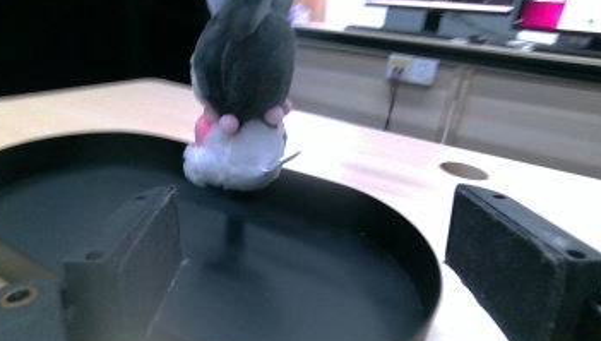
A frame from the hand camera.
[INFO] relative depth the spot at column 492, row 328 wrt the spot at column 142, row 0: -97 centimetres
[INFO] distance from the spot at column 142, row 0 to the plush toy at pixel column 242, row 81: 119 centimetres
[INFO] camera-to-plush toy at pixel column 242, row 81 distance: 18 centimetres
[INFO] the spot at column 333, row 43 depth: 140 centimetres
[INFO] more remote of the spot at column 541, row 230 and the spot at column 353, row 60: the spot at column 353, row 60
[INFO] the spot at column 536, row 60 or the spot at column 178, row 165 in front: the spot at column 178, row 165
